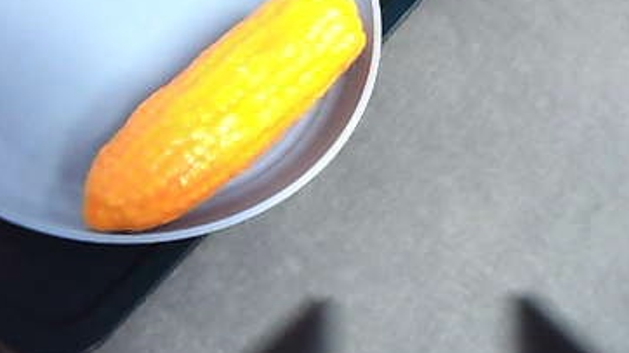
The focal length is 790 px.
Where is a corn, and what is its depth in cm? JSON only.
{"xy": [228, 105], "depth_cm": 30.3}
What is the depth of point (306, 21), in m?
0.323
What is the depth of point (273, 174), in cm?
32.9
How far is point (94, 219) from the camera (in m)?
0.295
